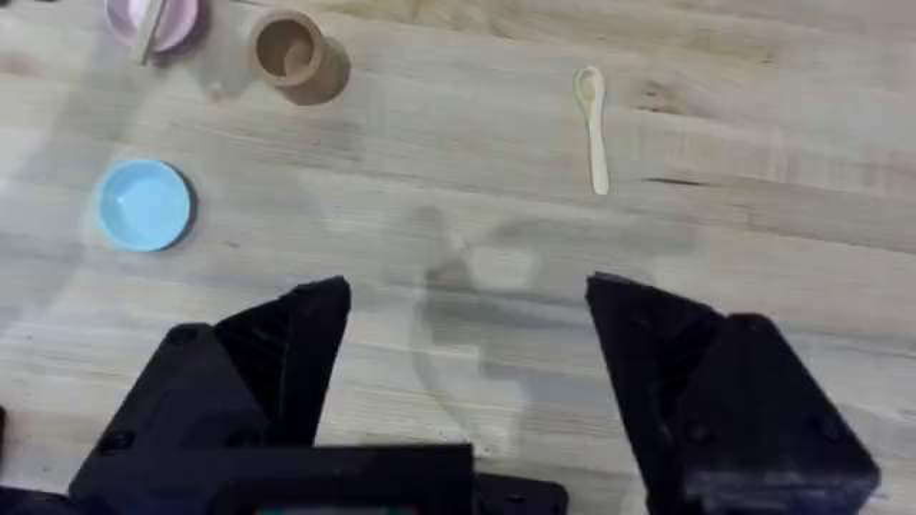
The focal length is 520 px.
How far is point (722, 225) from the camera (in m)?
0.46
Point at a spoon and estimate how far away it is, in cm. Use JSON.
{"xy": [594, 126], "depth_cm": 45.6}
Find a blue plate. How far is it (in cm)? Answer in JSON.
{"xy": [145, 203], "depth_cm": 45.0}
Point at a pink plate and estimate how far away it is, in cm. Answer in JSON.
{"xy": [175, 22], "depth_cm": 44.5}
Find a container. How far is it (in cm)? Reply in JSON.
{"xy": [294, 56], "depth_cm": 43.5}
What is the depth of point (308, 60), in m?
0.44
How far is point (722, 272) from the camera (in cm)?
46.2
